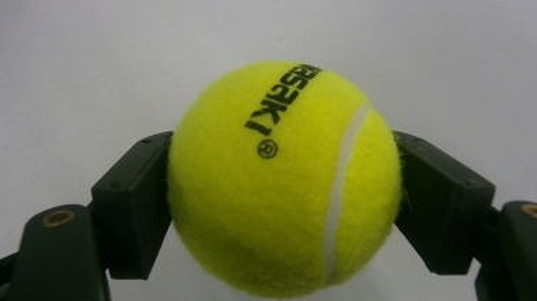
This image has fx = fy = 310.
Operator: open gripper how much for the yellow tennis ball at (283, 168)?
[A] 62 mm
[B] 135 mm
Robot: A
